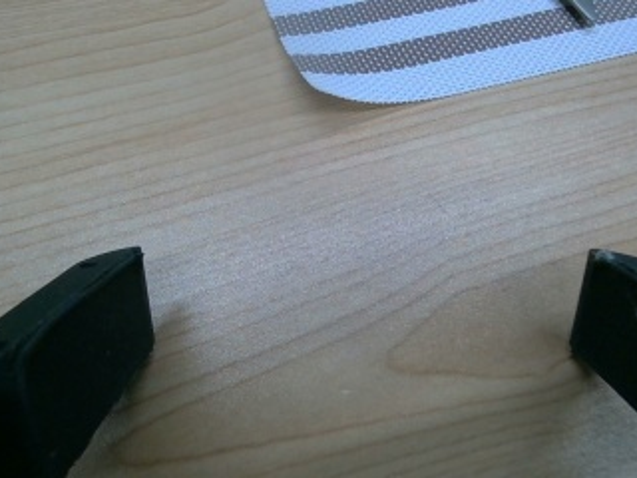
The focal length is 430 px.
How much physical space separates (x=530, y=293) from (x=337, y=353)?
48 millimetres

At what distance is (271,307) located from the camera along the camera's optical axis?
0.332 ft

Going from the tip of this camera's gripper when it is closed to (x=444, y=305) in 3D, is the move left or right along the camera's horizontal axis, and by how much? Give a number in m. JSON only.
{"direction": "right", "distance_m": 0.020}

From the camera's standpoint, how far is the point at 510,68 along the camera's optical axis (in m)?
0.134

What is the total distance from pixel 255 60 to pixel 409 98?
4.9 centimetres

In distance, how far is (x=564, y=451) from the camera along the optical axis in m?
0.088

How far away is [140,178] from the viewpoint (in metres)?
0.116

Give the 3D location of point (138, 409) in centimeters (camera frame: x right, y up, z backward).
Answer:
(-3.8, -3.6, -9.1)

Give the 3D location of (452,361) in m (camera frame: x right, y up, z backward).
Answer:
(0.030, -0.027, -0.096)

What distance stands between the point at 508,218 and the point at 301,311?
0.192 ft

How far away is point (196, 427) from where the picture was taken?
0.294 feet

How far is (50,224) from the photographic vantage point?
0.362 ft

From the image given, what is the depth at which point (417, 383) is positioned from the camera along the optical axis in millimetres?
94

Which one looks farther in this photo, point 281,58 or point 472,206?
point 281,58

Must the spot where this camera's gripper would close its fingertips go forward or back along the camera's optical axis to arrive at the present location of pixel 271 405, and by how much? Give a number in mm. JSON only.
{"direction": "back", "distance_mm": 22}

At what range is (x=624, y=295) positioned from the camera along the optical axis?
0.237 ft

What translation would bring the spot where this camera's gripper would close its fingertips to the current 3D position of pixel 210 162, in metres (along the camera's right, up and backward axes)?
(-0.039, 0.029, -0.005)

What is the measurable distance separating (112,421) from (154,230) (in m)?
0.045

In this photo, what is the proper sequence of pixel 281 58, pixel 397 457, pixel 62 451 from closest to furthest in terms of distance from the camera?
pixel 62 451, pixel 397 457, pixel 281 58

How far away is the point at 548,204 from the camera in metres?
0.113

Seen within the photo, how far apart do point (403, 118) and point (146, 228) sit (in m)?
0.077

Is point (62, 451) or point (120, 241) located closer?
point (62, 451)

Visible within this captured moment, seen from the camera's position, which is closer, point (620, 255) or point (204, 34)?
point (620, 255)

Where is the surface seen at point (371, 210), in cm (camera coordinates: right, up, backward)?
(1.4, 0.7, -11.2)

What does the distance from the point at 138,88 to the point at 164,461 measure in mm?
103

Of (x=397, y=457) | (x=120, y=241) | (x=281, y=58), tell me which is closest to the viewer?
(x=397, y=457)

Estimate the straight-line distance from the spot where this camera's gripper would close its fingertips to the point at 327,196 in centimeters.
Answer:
2.0
